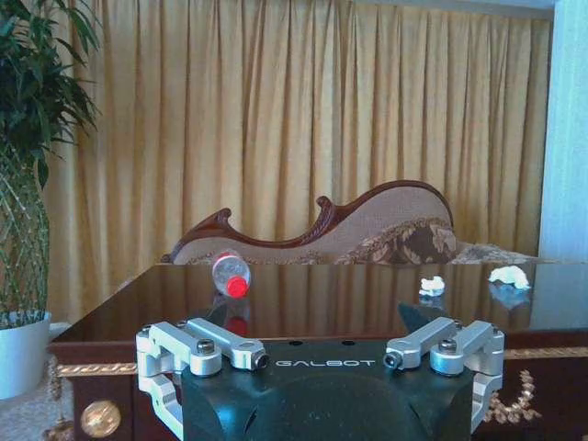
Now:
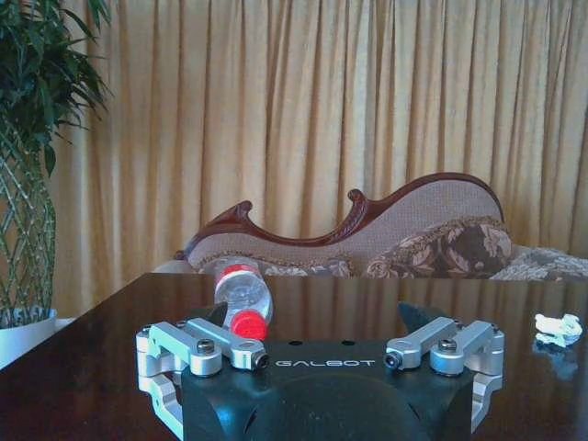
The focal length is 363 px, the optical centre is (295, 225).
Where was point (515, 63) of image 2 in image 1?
[463, 83]
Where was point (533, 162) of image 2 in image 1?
[481, 169]
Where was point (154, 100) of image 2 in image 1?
[138, 116]
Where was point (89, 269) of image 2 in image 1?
[77, 275]
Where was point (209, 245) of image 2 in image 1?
[193, 249]
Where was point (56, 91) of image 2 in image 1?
[51, 112]
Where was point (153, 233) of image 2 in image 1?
[139, 240]
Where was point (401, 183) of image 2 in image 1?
[365, 189]
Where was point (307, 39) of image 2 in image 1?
[278, 61]
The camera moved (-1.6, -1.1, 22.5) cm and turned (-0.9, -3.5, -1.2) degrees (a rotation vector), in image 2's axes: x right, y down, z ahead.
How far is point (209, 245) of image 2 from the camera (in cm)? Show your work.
Match in image 1: (193, 249)
Lens distortion: small
Corrected for the turn = (193, 249) rotated by (0.9, 3.5, 1.2) degrees = (216, 241)
Shift in x = 216 - 209 = 7 px, too small to triangulate
Depth by eye ≈ 174.1 cm
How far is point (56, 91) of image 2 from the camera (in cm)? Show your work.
Match in image 1: (51, 112)
Lens distortion: small
Corrected for the turn = (51, 112) rotated by (0.9, 3.5, 1.2) degrees = (83, 105)
Shift in x = 83 - 56 = 27 px
Pixels from centre = 83 - 295 = -212 px
Depth = (focal length * move right - pixels from centre * move ahead) / shift = (363 * (-1.6) - (-212) * 22.5) / 27 = (-580.8 - (-4770)) / 27 = 4189.2 / 27 = 155.2 cm
